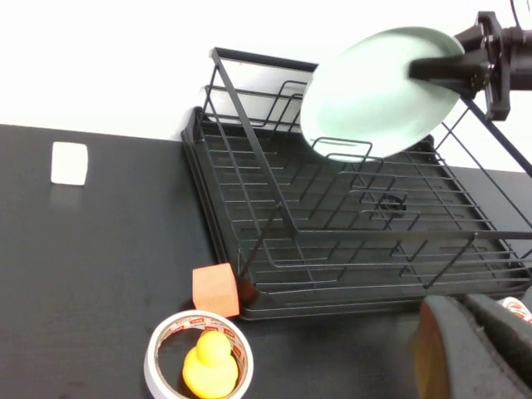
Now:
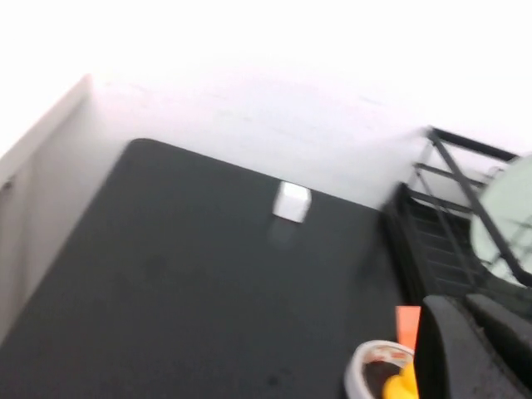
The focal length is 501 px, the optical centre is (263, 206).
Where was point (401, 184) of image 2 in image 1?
[195, 109]
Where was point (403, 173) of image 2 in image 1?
[194, 97]
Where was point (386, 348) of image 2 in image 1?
[184, 319]
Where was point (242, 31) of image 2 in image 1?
out of view
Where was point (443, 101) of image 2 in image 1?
[218, 16]
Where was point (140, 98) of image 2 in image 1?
out of view
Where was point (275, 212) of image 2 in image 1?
[54, 179]
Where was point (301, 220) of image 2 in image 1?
[85, 180]
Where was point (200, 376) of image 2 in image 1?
out of view
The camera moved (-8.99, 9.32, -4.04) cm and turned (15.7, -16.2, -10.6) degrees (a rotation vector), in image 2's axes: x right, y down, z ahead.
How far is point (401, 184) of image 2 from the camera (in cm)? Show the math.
Match in image 1: (195, 109)
Lens distortion: small
With the camera's turn undone = (195, 109) rotated by (-15.7, 16.2, 10.6) degrees = (344, 250)
Parallax in y = 250 - 184 = 66 px
Pixels from centre = 250 - 206 = 44 px
Depth = (focal length * move down - pixels from centre * move ahead) / parallax = (501 * 9.32 - 44 * (-4.04)) / 66 = (4669.32 - (-177.76)) / 66 = 4847.08 / 66 = 73.4 cm
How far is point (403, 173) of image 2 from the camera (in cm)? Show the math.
Match in image 1: (194, 97)
Lens distortion: small
With the camera's turn undone = (194, 97) rotated by (-15.7, 16.2, 10.6) degrees = (345, 238)
Parallax in y = 238 - 173 = 65 px
Pixels from centre = 238 - 206 = 32 px
Depth = (focal length * move down - pixels from centre * move ahead) / parallax = (501 * 9.32 - 32 * (-4.04)) / 65 = (4669.32 - (-129.28)) / 65 = 4798.6 / 65 = 73.8 cm
